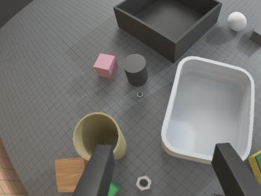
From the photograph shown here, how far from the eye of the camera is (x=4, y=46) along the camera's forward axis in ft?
1.856

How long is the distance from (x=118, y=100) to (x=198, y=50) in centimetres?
23.7

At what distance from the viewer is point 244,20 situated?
37.0cm

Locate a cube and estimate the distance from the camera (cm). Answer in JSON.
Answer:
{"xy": [68, 173], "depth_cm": 27.8}

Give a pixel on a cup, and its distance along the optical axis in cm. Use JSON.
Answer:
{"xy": [98, 134], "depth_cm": 31.7}

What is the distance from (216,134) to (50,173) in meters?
0.367

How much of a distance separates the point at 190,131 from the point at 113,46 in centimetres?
29.1

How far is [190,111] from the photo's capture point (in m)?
0.347

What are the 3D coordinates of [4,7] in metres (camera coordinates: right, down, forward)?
(-0.599, -0.407, 0.587)

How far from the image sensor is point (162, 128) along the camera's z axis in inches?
10.96

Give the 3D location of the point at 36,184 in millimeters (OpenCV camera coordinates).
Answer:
(-223, 199, 336)

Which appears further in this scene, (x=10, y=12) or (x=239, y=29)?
(x=10, y=12)

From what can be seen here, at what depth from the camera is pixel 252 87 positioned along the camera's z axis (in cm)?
27.7

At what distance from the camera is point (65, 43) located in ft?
1.619

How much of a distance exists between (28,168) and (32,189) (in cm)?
5.4

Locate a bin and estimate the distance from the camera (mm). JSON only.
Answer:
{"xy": [208, 110], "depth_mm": 341}

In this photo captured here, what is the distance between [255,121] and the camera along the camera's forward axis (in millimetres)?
312

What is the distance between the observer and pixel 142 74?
13.89 inches

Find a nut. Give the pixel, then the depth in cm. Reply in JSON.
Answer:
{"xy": [140, 186], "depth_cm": 29.5}

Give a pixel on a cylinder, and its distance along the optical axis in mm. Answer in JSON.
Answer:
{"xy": [136, 69], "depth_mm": 341}

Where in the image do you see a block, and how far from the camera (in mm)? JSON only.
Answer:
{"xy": [106, 65], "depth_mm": 383}
